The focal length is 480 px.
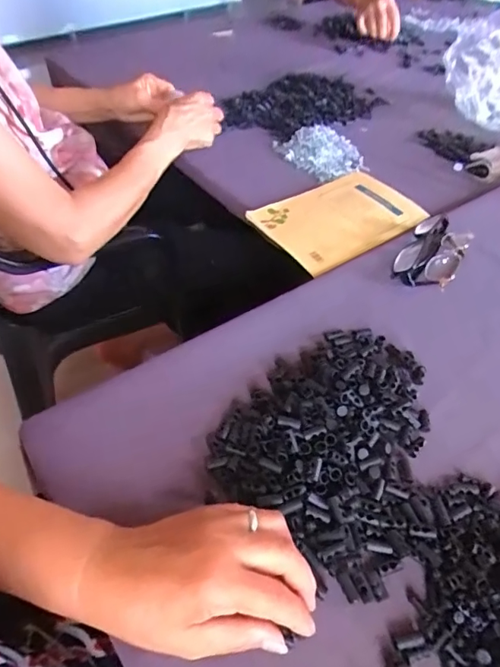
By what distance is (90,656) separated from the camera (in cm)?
33.9

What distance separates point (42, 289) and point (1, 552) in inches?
19.16

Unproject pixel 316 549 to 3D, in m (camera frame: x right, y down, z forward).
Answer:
(0.046, 0.149, 0.328)

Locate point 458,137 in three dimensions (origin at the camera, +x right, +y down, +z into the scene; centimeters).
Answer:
(36.1, -33.9, 82.6)

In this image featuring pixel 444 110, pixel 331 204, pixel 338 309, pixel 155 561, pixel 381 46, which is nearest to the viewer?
pixel 155 561

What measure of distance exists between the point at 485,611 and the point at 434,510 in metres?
0.07

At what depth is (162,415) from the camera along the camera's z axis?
1.296 ft

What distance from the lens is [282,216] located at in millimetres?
624

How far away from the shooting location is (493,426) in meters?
0.41

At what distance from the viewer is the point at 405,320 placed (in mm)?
489

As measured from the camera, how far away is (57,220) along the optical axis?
0.52m

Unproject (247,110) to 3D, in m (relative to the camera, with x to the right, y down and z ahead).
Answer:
(-0.005, -0.407, 0.871)

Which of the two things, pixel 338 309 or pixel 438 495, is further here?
pixel 338 309

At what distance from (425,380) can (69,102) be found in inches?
28.65

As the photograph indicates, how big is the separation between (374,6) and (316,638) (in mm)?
1294

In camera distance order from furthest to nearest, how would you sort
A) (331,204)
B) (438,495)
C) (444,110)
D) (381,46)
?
(381,46) → (444,110) → (331,204) → (438,495)

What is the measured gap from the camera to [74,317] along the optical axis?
76.5 centimetres

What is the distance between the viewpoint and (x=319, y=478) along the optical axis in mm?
354

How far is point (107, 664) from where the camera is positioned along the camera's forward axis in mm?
340

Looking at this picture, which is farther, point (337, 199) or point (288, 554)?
point (337, 199)

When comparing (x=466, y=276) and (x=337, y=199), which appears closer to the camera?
(x=466, y=276)

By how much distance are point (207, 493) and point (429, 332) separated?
276mm

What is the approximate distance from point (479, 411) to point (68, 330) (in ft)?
2.02
